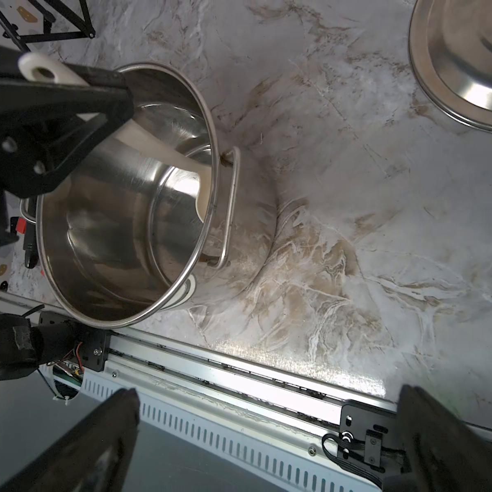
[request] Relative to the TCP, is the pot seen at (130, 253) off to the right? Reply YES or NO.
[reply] NO.
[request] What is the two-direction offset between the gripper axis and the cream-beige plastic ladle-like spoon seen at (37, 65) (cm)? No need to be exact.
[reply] 12 to the left, 10 up
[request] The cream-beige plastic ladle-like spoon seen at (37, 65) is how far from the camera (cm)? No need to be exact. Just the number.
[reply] 14
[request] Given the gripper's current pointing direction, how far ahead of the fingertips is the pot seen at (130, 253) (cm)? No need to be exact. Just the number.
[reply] 31
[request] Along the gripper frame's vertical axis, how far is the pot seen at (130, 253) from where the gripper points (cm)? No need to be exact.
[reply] 11 down
